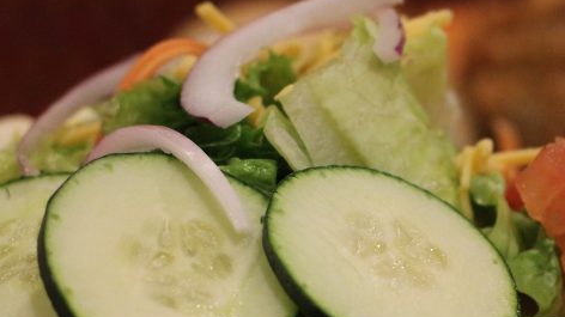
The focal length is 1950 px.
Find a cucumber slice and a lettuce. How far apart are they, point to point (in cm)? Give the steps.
Cucumber slice: pixel (161, 266), depth ≈ 33.6 cm
Lettuce: pixel (364, 119), depth ≈ 38.7 cm
Gap across the image ≈ 4.2 cm
Depth gap = 38.7 - 33.6 = 5.1 cm
Total distance = √(gap across the image² + depth gap²) = √(4.2² + 5.1²) = 6.6 cm
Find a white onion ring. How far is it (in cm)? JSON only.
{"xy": [265, 34], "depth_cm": 39.2}
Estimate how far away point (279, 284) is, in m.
0.338
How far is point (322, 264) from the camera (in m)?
0.337
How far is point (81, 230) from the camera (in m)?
0.335
